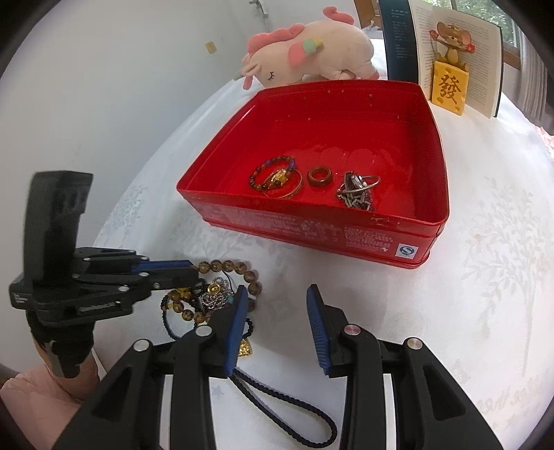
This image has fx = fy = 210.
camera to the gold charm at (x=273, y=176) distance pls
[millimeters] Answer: 250
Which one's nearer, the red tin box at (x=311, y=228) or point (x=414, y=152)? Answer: red tin box at (x=311, y=228)
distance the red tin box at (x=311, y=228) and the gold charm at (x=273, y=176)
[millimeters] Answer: 115
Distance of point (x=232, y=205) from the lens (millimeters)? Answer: 180
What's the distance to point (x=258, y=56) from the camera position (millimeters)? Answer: 325
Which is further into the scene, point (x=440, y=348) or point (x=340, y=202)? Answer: point (x=340, y=202)
